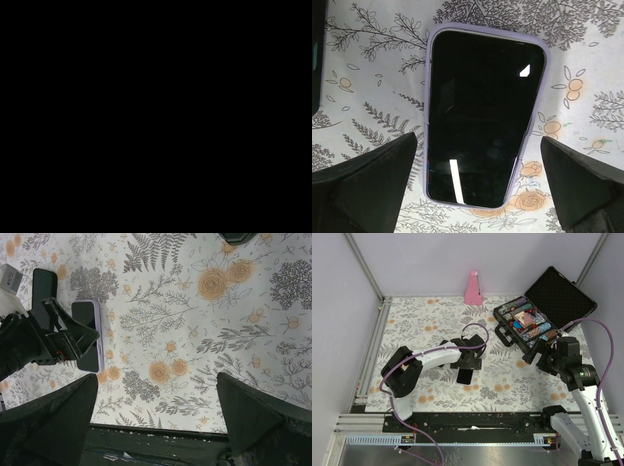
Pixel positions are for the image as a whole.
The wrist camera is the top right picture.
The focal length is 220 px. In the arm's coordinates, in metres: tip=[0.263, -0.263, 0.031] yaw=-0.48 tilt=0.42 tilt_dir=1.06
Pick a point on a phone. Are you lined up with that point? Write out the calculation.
Phone: at (481, 112)
Spot straight below the gripper: (476, 135)
Gap right in the picture: about 0.004 m
Gap up in the picture: about 0.019 m
Picture right, in the arm's axes = (cos(yaw), sin(yaw)) = (cos(-0.48), sin(-0.48)) = (0.887, -0.462)
Picture up, in the arm's axes = (-sin(yaw), cos(yaw)) = (0.462, 0.887)
Move = gap right * picture right + gap up * picture up = 0.004 * (0.887, -0.462) + 0.019 * (0.462, 0.887) = (0.012, 0.015) m
Goal = tip + move = (0.263, -0.263) + (0.012, 0.015) = (0.275, -0.248) m
Distance to move = sqrt(0.012^2 + 0.015^2) = 0.019 m
Lined up (within 0.02 m)? 0.019 < 0.02, so yes
